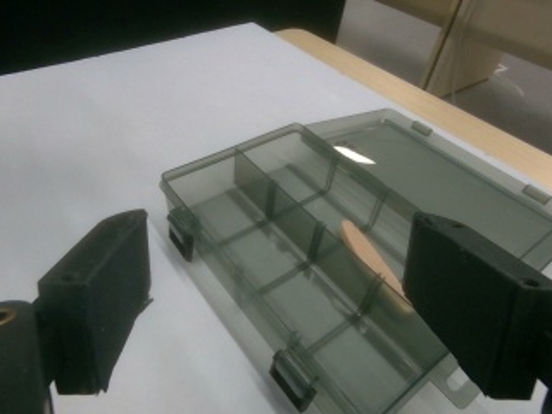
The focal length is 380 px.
Farther one, the surface at (x=399, y=94) or the surface at (x=202, y=342)?
Answer:
the surface at (x=399, y=94)
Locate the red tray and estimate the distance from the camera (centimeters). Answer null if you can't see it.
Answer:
null
